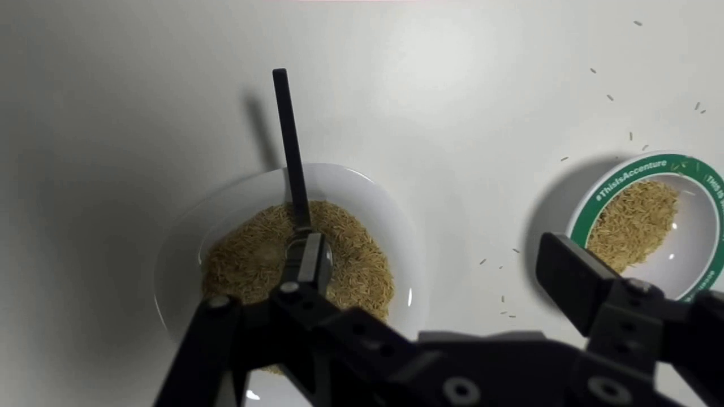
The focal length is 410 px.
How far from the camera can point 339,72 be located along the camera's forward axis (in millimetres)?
333

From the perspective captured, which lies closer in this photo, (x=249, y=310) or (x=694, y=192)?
(x=249, y=310)

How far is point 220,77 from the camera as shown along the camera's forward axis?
32.1 centimetres

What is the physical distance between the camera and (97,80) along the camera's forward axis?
1.014 feet

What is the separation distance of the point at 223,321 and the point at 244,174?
10.08 inches

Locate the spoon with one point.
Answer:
[295,170]

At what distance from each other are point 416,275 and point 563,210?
0.157m

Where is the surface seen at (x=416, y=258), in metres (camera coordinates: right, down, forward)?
(0.049, 0.049, 0.374)

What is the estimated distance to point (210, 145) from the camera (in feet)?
1.090

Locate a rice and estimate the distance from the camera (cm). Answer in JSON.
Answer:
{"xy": [362, 260], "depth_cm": 36.0}

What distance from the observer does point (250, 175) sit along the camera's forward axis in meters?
0.342

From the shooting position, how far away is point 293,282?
12.0 centimetres

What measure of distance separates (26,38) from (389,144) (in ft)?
0.915

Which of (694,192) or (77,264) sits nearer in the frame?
(77,264)

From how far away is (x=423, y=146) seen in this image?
35.9 cm

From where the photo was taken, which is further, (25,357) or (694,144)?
(694,144)

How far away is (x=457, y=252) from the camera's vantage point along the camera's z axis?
1.272 ft

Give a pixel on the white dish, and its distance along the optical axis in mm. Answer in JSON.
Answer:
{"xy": [406, 249], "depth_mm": 363}

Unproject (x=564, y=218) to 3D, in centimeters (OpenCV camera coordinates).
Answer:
(19.4, 1.4, 39.7)

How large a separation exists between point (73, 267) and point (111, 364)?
9.5 centimetres
